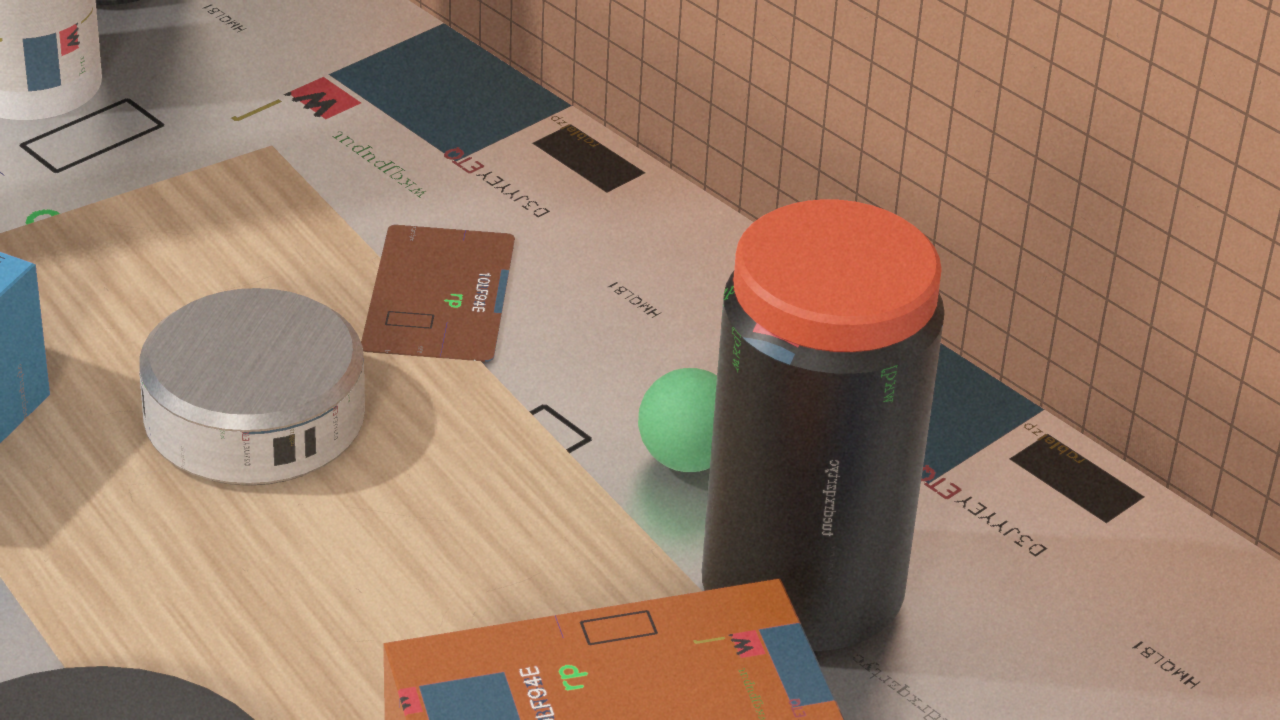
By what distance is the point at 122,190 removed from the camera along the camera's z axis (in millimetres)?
1229

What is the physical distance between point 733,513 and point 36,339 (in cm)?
28.8

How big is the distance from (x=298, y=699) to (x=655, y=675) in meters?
0.15

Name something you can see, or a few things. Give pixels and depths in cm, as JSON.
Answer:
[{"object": "jar", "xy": [824, 413], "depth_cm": 95.0}, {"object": "ball", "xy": [680, 419], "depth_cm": 107.6}]

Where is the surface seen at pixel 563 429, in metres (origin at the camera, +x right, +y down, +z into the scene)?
(-0.030, 0.027, 1.119)

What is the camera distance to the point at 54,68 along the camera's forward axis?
1.25 meters

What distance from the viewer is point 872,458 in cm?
96.7

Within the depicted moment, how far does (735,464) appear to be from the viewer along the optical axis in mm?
985

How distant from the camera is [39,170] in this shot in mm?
1238

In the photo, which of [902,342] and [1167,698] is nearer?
[902,342]

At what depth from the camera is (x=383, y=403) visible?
1.12 m

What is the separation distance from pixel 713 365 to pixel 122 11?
1.206 feet

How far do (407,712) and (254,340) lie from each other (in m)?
0.24

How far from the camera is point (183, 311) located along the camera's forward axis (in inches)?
43.61

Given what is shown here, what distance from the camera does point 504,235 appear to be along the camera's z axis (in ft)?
3.98

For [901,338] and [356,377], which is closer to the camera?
[901,338]

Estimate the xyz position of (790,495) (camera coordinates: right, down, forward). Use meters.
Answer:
(0.051, 0.046, 0.976)

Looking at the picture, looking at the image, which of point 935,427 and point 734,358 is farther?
point 935,427
